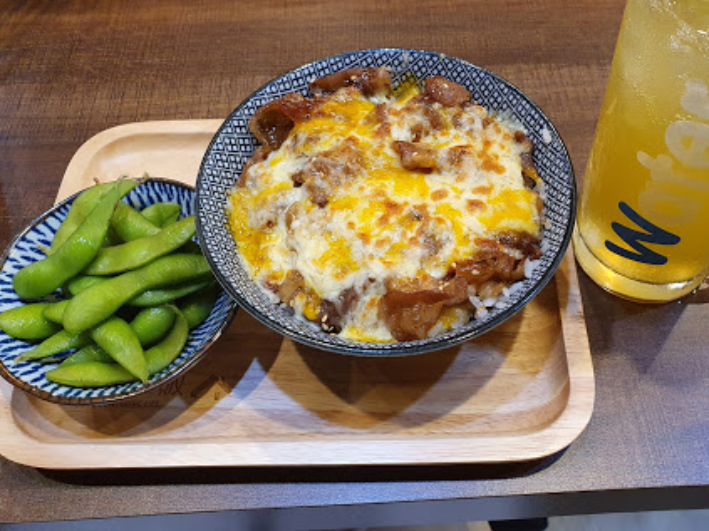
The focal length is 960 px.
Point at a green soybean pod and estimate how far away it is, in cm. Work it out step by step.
Pixel: (129, 288)
Opposite edges: (62, 319), (201, 257)
Size in pixels = √((201 − 62)² + (319 − 257)²) = 152 px
Physical size ≈ 6.0 cm
Depth = focal length × physical size / size in pixels = 960 × 6.0 / 152 = 37.9 cm
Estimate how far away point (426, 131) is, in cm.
40.3
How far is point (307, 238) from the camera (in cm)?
37.0
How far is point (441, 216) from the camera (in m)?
0.373
